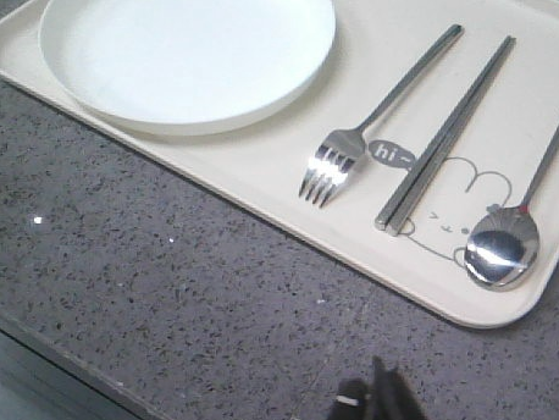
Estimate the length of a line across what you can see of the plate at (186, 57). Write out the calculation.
True size ≈ 17.1 cm
Edges: (43, 57), (325, 57)
Size in pixels = 325 − 43 = 282 px
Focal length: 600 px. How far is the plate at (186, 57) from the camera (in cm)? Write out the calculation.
Distance from the camera = focal length × true size ÷ size in pixels = 600 × 17.1 ÷ 282 = 36.4 cm
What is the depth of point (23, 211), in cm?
32.9
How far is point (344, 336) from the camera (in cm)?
30.0
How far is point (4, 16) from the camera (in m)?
0.410
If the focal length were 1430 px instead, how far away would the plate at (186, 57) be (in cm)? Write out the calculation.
Distance from the camera = focal length × true size ÷ size in pixels = 1430 × 17.1 ÷ 282 = 86.7 cm
